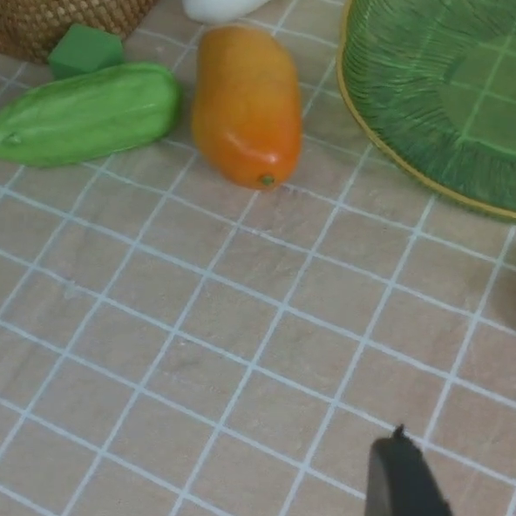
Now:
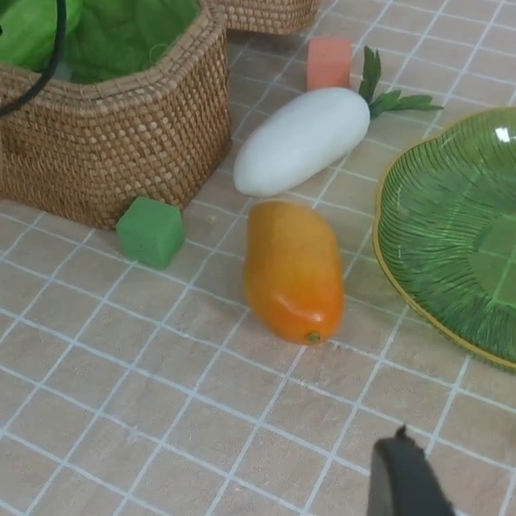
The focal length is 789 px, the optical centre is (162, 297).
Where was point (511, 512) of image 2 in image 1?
[468, 358]
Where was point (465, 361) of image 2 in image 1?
[429, 202]
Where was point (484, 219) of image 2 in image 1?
[457, 47]
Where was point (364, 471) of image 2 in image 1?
[317, 321]
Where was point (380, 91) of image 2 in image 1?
out of view
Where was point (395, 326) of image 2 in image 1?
[356, 167]
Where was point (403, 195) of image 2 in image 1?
[371, 20]
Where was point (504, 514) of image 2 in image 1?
[460, 361]
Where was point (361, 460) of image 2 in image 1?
[314, 310]
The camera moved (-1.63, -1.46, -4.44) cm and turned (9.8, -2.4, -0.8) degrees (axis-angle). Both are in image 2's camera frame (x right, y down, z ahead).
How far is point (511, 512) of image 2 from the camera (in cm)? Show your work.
In image 1: (468, 358)
Lens distortion: small
Corrected for the turn = (468, 358) rotated by (-9.8, 2.4, 0.8) degrees = (515, 504)
Shift in y = 504 - 512 = -8 px, too small to triangulate
Depth by eye ≈ 45.4 cm
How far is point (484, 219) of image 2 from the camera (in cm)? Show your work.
In image 1: (457, 47)
Lens distortion: small
Corrected for the turn = (457, 47) rotated by (-9.8, 2.4, 0.8) degrees = (486, 191)
Shift in y = 191 - 219 = -28 px
Pixels from centre = 191 - 297 = -106 px
Depth = (focal length * move down - pixels from centre * move ahead) / shift = (789 * (-1.46) - (-106) * (-4.44)) / (-28) = (-1151.94 - 470.64) / (-28) = -1622.58 / (-28) = 57.9 cm
